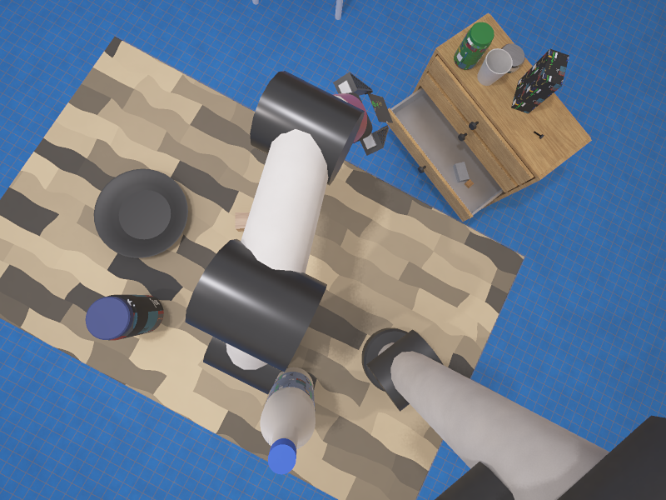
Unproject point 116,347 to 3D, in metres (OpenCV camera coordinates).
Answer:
(-0.400, 0.181, 0.672)

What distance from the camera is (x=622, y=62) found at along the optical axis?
5.726ft

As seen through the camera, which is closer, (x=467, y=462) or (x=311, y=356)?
(x=467, y=462)

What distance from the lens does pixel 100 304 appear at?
554 mm

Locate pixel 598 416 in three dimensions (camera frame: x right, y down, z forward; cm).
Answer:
(111.9, 69.9, 152.5)

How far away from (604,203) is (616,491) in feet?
6.17

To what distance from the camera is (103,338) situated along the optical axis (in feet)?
1.80

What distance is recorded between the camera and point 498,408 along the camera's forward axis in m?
0.29

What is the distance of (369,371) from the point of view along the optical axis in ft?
2.18

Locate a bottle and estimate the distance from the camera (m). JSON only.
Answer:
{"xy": [288, 417], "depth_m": 0.460}

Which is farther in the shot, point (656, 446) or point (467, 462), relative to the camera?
point (467, 462)

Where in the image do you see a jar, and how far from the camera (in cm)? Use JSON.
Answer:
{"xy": [123, 316], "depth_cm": 55.4}

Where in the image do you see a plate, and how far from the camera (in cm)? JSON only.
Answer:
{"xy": [141, 213], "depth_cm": 70.1}

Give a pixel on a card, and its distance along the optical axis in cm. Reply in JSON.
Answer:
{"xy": [380, 108], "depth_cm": 68.3}

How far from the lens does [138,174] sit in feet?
2.29

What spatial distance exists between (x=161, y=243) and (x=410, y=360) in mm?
499

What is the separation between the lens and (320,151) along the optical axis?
15.08 inches

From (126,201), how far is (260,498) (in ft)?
4.15

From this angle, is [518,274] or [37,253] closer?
[37,253]

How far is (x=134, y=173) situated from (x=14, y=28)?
1541 millimetres

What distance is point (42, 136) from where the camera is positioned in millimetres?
1511
